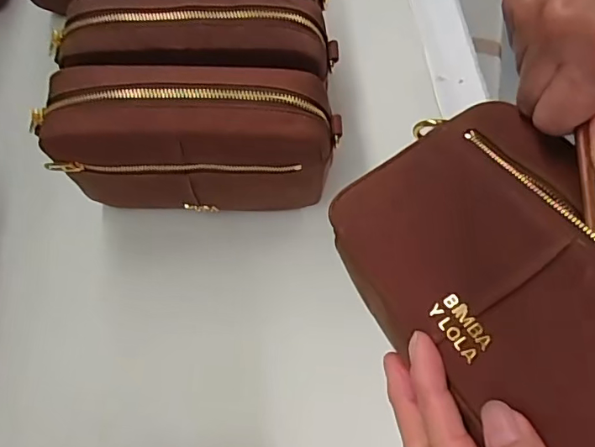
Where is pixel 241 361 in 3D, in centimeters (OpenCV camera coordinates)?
(-4.3, 10.7, 39.6)

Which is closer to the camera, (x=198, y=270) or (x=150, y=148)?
(x=150, y=148)

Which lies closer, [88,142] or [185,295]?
[88,142]

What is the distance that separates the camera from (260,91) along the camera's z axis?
32.1 cm

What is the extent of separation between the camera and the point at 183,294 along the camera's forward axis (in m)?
0.409

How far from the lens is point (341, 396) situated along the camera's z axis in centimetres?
39.1

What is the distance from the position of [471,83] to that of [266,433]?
35.8 centimetres

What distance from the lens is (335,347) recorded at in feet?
1.330

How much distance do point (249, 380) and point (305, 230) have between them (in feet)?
0.416

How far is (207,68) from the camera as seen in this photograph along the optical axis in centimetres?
33.0

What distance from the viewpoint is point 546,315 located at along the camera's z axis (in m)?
0.206

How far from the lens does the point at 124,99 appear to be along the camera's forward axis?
0.320 meters

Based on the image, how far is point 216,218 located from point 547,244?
0.269 metres

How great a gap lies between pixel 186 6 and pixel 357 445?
13.32 inches

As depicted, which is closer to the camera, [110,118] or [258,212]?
[110,118]

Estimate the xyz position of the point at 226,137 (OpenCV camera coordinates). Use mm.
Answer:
(-45, -55, 323)

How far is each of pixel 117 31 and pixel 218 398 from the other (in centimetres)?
27.4

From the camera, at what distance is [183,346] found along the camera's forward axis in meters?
0.395

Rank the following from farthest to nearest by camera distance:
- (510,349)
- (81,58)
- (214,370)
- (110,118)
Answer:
1. (214,370)
2. (81,58)
3. (110,118)
4. (510,349)

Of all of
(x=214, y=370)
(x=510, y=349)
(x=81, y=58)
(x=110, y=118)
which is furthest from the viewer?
(x=214, y=370)

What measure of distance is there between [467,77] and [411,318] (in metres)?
0.333

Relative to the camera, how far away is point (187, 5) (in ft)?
1.162

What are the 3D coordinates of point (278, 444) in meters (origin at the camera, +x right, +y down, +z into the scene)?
(-0.014, 0.162, 0.374)
